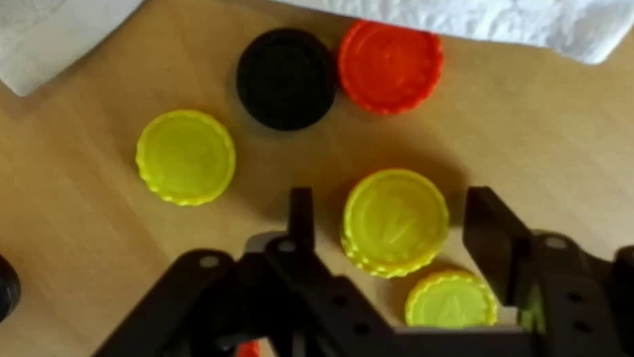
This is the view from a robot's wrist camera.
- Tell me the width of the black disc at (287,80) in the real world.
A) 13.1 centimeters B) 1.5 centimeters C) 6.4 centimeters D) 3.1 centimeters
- D) 3.1 centimeters
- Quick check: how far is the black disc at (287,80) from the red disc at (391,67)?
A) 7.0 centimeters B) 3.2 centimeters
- B) 3.2 centimeters
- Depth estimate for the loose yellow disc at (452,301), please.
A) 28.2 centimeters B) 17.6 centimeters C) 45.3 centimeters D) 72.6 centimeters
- B) 17.6 centimeters
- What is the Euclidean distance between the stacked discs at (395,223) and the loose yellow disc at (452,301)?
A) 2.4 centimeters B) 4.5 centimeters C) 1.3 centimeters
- B) 4.5 centimeters
